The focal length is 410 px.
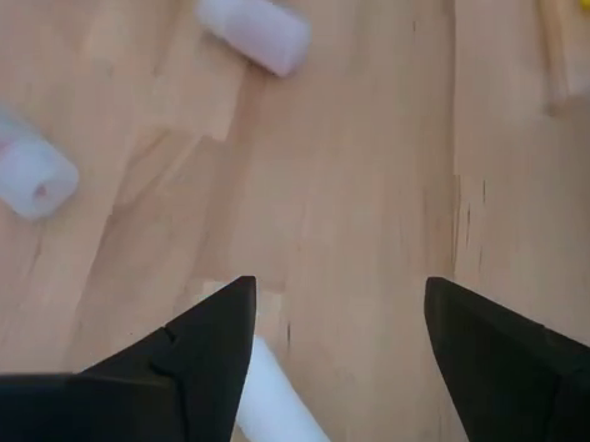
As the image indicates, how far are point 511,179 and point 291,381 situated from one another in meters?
0.187

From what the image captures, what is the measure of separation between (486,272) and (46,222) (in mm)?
235

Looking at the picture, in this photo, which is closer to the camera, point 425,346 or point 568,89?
point 425,346

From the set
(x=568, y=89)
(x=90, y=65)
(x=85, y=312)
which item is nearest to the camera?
(x=85, y=312)

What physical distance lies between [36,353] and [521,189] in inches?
11.08

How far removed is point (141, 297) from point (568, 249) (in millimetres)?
249

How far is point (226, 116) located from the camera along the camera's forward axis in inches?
9.26

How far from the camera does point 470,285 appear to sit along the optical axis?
0.739 feet

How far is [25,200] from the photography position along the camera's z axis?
184mm

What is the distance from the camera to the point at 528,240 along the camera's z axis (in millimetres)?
242

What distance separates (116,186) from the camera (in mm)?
211

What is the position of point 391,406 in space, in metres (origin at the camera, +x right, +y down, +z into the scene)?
(0.048, 0.091, 0.196)

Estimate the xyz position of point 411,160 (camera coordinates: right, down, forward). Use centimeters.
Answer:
(7.2, -3.7, 24.7)

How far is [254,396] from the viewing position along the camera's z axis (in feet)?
0.585

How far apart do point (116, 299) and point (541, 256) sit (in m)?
0.239

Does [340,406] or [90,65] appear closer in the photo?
[340,406]

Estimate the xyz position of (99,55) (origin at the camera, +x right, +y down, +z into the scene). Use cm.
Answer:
(-11.2, -9.5, 23.5)

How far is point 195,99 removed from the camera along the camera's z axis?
0.236 metres

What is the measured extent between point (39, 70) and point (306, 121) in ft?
0.494

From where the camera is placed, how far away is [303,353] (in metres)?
0.198

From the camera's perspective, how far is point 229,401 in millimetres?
83

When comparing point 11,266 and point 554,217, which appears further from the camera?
point 554,217

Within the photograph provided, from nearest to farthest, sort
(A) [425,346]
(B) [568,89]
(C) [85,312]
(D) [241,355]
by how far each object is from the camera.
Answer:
(D) [241,355] → (C) [85,312] → (A) [425,346] → (B) [568,89]
